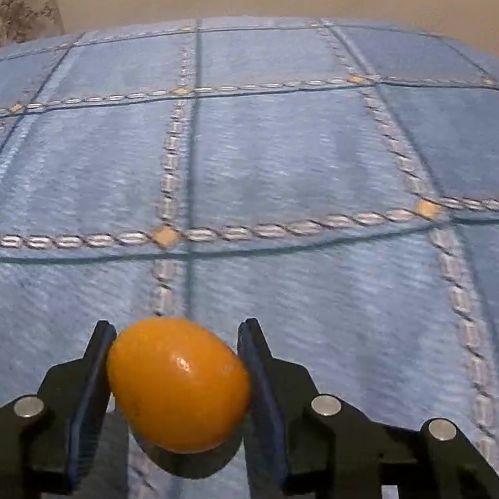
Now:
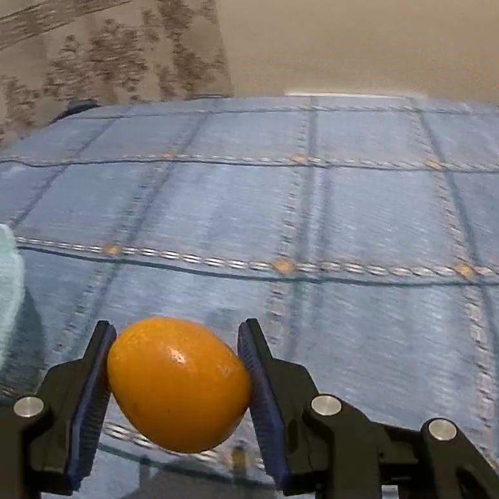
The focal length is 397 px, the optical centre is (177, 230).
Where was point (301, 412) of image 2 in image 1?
on the gripper
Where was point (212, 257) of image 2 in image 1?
out of view
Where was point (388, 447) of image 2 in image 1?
on the gripper
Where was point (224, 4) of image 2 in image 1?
out of view
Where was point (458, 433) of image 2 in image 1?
on the gripper
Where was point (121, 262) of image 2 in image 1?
out of view
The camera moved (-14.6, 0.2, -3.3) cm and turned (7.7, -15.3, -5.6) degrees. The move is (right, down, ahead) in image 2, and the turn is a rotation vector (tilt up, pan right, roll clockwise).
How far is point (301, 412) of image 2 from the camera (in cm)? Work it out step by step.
In image 1: it moves with the camera, so can't triangulate
Estimated depth ≈ 7.7 cm
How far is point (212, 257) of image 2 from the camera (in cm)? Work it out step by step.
In image 1: out of view, so can't triangulate
Estimated depth ≈ 27.3 cm
